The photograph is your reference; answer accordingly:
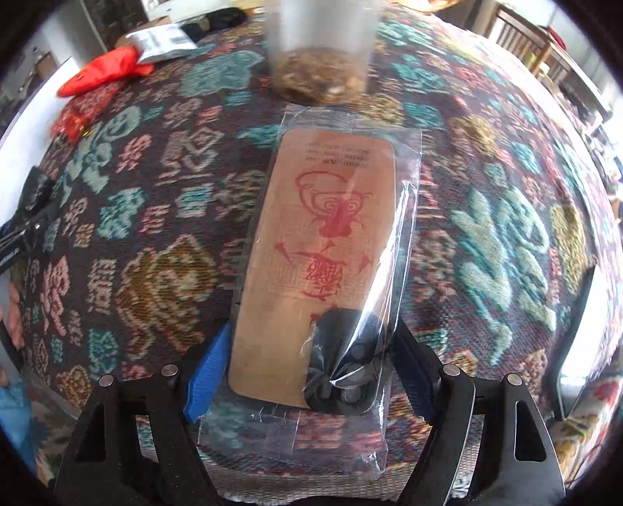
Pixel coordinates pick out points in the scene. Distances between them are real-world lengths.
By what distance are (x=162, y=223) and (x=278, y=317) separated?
0.104m

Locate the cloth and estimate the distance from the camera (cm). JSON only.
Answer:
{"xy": [506, 234], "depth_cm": 12.9}

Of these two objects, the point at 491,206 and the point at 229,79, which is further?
the point at 229,79

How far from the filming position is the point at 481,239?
0.128 meters

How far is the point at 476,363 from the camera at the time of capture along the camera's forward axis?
4.34 inches

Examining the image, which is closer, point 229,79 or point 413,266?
point 413,266

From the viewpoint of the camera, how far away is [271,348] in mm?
92

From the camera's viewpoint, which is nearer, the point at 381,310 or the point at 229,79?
the point at 381,310

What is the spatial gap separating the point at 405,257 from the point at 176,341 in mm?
137

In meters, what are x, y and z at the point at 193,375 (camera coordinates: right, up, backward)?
(-0.038, -0.039, -0.067)

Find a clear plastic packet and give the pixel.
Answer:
[323, 234]

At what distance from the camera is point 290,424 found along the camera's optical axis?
10.0 centimetres

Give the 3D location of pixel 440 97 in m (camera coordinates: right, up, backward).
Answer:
(0.128, 0.155, -0.168)

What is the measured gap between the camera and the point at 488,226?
0.130m

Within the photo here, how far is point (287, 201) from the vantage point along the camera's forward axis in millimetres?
104

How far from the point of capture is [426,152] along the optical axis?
0.487 feet

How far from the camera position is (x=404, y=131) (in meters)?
0.153

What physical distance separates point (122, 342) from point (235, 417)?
3.47 inches

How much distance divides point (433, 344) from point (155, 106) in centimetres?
31.3
